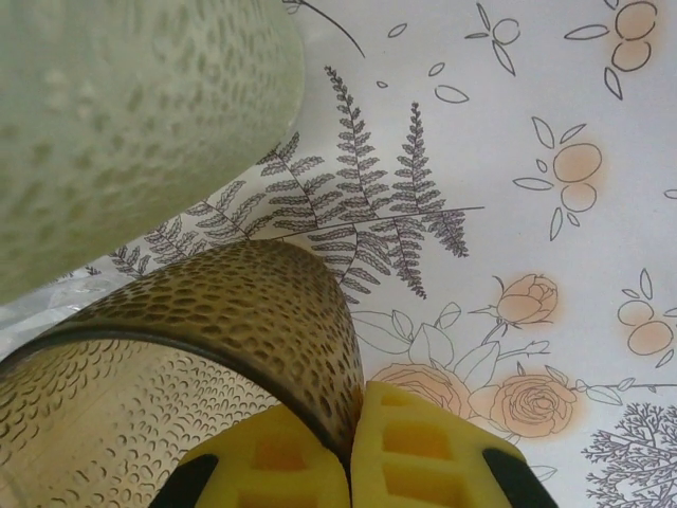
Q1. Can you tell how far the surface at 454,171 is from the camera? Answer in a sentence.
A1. It's 12.5 cm away.

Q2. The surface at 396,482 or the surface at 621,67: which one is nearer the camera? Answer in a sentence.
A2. The surface at 396,482 is closer to the camera.

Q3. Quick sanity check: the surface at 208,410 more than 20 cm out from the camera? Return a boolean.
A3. False

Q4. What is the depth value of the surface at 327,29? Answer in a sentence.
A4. It's 12.0 cm away.

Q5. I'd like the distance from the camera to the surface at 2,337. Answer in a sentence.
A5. It's about 18.1 cm away.

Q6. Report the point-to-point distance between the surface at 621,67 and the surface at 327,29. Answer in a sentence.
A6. They're about 8.2 cm apart.

